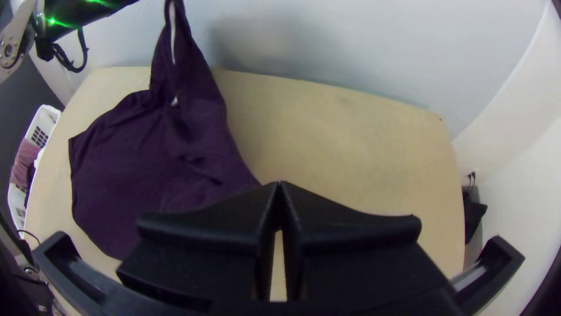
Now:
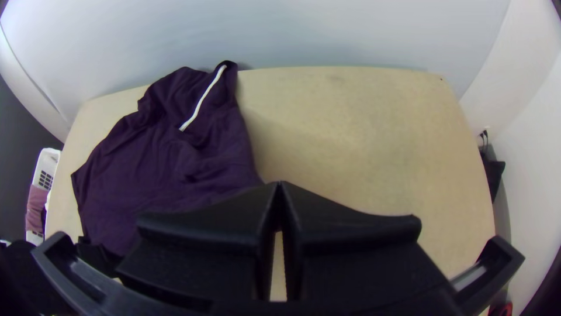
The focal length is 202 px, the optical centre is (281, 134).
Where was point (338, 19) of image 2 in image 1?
[358, 45]
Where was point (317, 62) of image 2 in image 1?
[329, 81]
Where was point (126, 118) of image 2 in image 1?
[135, 94]
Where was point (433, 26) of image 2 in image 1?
[445, 69]
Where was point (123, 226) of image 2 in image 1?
[115, 199]
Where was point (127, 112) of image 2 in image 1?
[137, 88]
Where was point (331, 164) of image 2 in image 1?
[326, 179]
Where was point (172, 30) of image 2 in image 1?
[199, 19]
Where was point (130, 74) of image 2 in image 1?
[147, 51]
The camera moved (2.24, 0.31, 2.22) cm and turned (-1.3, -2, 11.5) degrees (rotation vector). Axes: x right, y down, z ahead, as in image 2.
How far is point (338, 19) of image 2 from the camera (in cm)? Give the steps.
Match in image 1: (358, 45)
Lens distortion: too large to triangulate
Depth: about 36.2 cm
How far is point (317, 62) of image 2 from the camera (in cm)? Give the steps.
Match in image 1: (329, 81)
Lens distortion: small
Corrected for the turn = (329, 81) rotated by (1.3, 2, -11.5) degrees = (325, 66)
Disparity in x = 325 - 317 = 8 px, too small to triangulate
Depth: about 46.4 cm
